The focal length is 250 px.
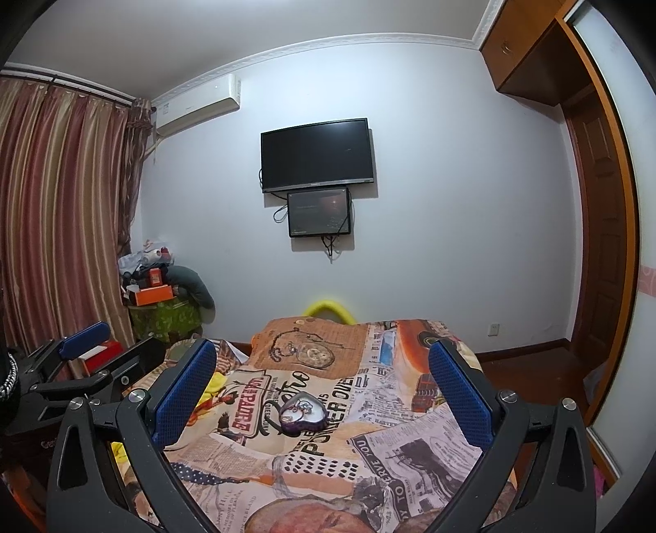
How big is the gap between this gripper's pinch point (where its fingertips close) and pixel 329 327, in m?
0.923

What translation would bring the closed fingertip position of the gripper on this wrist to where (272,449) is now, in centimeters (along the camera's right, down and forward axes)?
(-9.3, 31.2, 27.2)

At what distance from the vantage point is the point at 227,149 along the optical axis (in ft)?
5.611

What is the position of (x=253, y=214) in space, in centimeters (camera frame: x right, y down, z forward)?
(-47.3, -40.3, 173.7)

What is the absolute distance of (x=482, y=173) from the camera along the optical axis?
4.492ft

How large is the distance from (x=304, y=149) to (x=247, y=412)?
1.519 m

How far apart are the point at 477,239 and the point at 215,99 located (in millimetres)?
2173

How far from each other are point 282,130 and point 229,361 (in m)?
1.471

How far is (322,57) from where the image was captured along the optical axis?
1.443 m

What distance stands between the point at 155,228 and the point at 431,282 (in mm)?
2310

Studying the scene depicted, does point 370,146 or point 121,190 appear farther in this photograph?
point 121,190

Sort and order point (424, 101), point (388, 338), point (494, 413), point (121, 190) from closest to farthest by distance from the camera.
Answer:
1. point (494, 413)
2. point (388, 338)
3. point (424, 101)
4. point (121, 190)

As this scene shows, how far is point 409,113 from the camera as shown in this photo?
141.1cm

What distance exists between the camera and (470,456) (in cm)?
30.4

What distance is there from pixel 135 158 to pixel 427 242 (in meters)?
2.585

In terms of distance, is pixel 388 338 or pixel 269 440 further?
pixel 388 338

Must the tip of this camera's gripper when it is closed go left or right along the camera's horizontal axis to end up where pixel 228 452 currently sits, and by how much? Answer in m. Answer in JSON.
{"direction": "left", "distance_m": 0.174}

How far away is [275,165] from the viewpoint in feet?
5.176

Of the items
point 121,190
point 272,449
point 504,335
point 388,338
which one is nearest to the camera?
point 272,449

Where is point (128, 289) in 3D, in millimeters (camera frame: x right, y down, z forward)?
(-1419, 134, 1492)

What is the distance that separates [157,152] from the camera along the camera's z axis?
1.855 m

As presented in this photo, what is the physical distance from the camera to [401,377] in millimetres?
675

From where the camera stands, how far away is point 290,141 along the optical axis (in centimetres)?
153.4

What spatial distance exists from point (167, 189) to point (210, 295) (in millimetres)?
1034

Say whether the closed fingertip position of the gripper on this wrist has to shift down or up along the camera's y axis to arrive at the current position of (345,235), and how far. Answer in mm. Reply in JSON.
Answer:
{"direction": "up", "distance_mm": 270}

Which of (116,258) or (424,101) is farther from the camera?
(116,258)

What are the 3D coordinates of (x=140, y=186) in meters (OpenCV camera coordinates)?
(-1.755, -0.829, 1.937)
